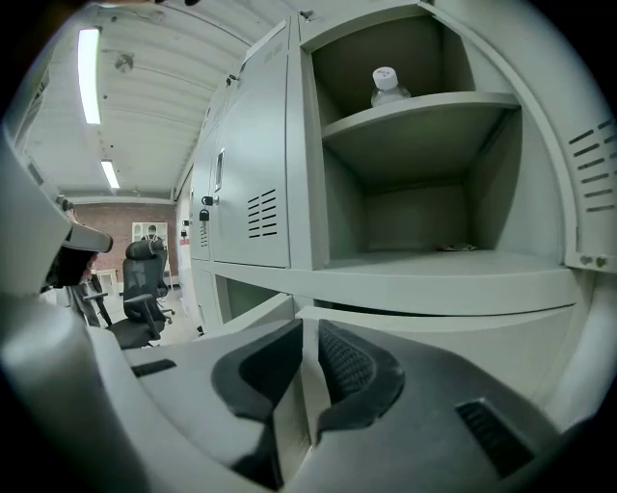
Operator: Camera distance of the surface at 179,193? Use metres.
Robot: Roughly 3.129 m from the viewpoint.
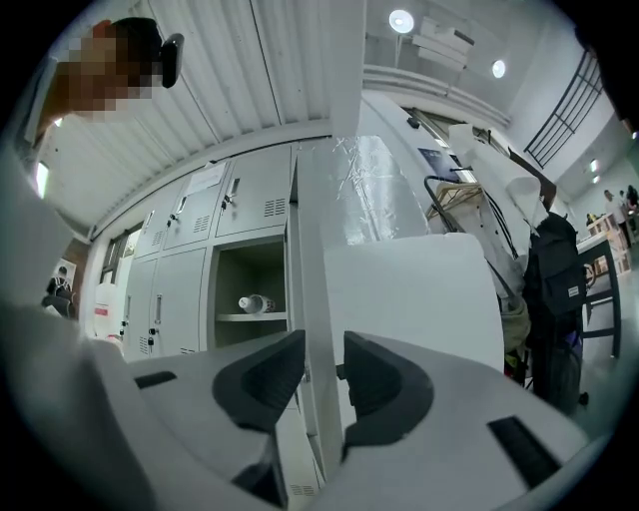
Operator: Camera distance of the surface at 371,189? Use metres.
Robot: Roughly 0.544 m from the viewpoint.
